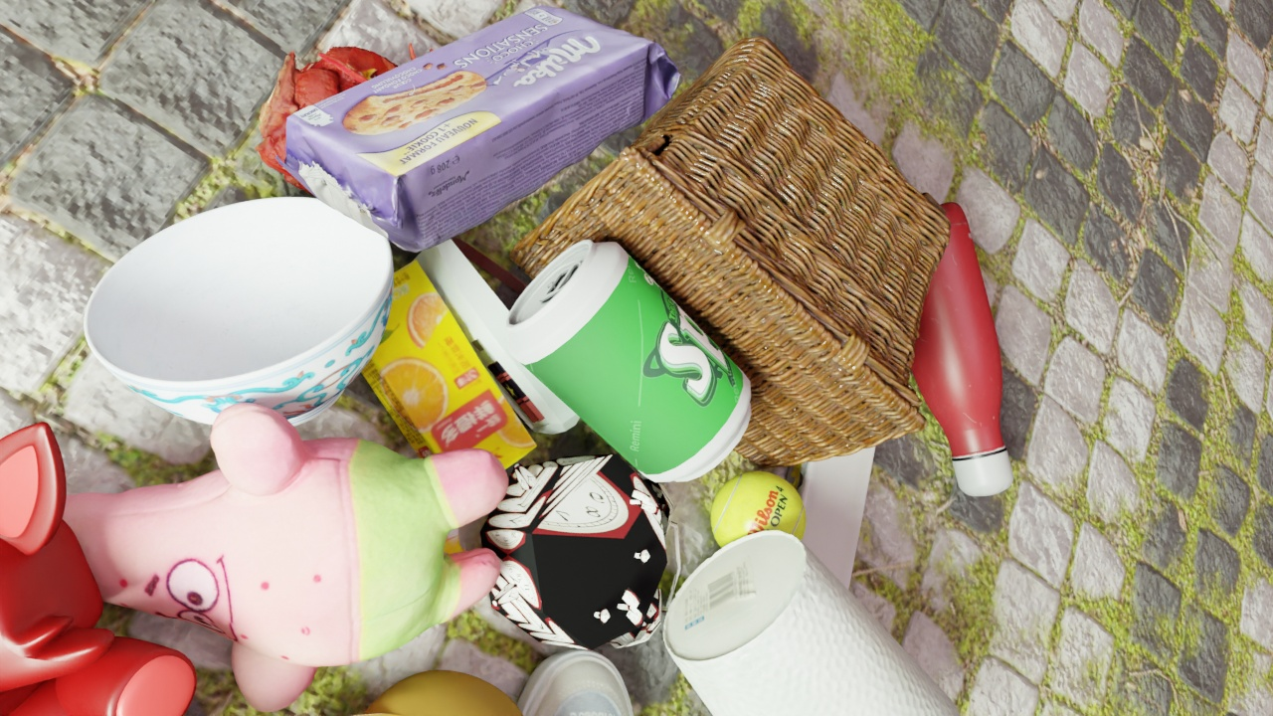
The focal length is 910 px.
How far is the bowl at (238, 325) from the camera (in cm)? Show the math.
Edges: (85, 309), (388, 309)
Physical size across the view ≈ 15.6 cm
Size in pixels = 388 - 85 = 303 px
Depth = focal length · physical size / size in pixels = 910 · 15.6 / 303 = 46.9 cm
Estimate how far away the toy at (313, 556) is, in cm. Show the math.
Edges: (65, 519), (506, 477)
Physical size across the view ≈ 21.9 cm
Size in pixels = √((506 - 65)² + (519 - 477)²) = 443 px
Depth = focal length · physical size / size in pixels = 910 · 21.9 / 443 = 45.0 cm
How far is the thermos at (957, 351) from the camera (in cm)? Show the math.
Edges: (944, 203), (974, 495)
Physical size across the view ≈ 24.2 cm
Size in pixels = √((974 - 944)² + (495 - 203)²) = 294 px
Depth = focal length · physical size / size in pixels = 910 · 24.2 / 294 = 74.9 cm
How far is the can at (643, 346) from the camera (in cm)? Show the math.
Edges: (538, 273), (725, 459)
Physical size across the view ≈ 15.5 cm
Size in pixels = √((725 - 538)² + (459 - 273)²) = 264 px
Depth = focal length · physical size / size in pixels = 910 · 15.5 / 264 = 53.4 cm
